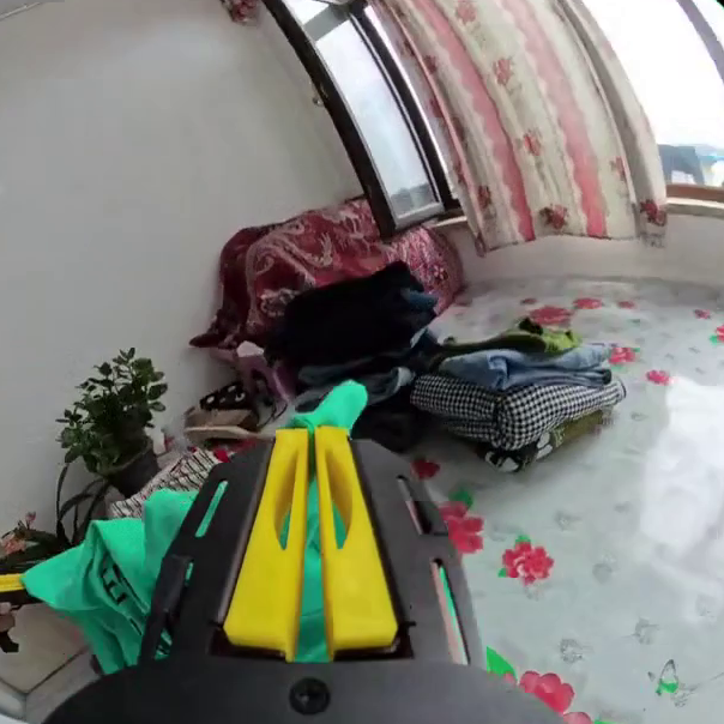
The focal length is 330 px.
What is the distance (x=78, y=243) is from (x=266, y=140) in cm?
106.8

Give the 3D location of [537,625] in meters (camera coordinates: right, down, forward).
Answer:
(0.266, 0.337, 0.344)

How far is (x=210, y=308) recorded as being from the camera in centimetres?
141.2

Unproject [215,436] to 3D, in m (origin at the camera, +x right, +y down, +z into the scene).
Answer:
(-0.499, 0.245, 1.047)

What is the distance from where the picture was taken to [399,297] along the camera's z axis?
0.72m

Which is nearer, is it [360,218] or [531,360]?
[531,360]

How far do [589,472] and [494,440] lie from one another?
210 mm

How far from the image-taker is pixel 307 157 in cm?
171.9

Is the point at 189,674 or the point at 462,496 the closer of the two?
the point at 189,674

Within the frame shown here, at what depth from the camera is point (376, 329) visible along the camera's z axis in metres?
0.75

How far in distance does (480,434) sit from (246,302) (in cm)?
108.3

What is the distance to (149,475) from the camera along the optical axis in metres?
0.85

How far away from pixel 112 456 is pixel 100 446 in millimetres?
57

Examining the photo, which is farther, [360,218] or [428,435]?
[360,218]

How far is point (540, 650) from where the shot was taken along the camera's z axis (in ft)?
1.01

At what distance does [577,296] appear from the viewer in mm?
1326

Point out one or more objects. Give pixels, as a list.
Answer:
- shirt (102, 573)

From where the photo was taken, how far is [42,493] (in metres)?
0.86
